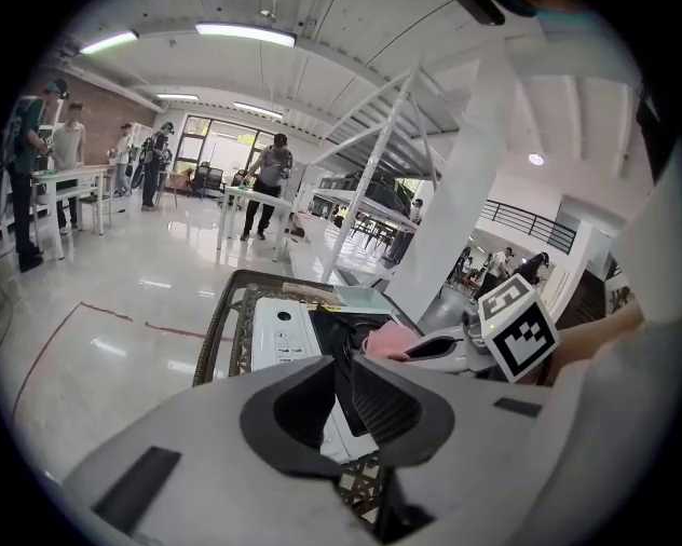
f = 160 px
### The cloth located at (385, 340) is how far from the camera in centimeters?
25.4 centimeters

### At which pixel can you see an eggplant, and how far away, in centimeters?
Eggplant not found

### What distance is the point at (365, 137) from the camera at in centimeters?
84.8 centimeters

